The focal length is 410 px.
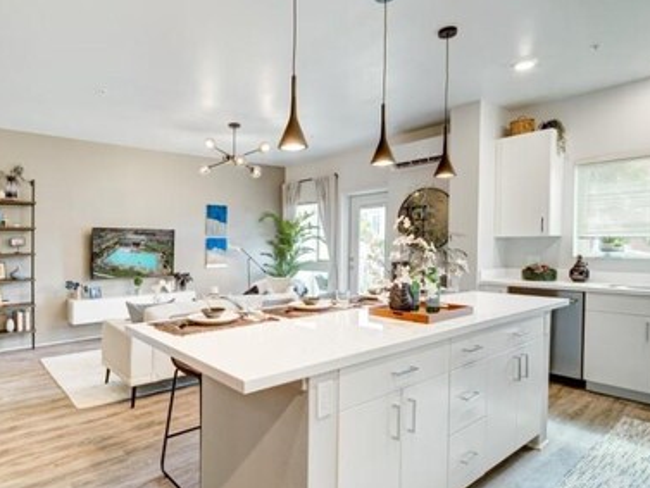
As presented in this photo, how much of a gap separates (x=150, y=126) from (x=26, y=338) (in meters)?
3.10

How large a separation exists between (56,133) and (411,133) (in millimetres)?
4607

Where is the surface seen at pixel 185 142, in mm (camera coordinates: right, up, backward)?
(-1999, 1426, -5357)

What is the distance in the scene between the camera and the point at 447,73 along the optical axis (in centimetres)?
367

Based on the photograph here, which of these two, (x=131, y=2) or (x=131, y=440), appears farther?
(x=131, y=440)

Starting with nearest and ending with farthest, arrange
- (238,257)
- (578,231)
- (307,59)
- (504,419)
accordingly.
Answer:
(504,419) < (307,59) < (578,231) < (238,257)

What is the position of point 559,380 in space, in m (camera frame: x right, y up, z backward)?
(2.09, -1.26, -4.42)

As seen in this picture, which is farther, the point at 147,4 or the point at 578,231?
the point at 578,231

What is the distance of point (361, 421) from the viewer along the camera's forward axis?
161 cm

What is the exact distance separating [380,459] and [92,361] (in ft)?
12.1

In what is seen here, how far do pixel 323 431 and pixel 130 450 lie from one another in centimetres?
174

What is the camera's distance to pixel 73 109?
3.81 meters

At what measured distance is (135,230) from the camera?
549cm

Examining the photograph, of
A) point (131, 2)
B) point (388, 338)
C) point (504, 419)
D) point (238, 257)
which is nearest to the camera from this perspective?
point (388, 338)

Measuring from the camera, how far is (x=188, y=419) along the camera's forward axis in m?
2.95

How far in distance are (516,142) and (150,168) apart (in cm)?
463

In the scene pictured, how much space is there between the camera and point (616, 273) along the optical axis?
4.38m

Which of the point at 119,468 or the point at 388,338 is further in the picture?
the point at 119,468

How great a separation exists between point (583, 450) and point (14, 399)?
4.19m

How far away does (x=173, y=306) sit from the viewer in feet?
10.4

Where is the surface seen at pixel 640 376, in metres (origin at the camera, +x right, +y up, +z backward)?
(2.41, -1.05, -3.90)

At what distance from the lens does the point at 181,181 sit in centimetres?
606

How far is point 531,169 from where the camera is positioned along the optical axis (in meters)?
4.46
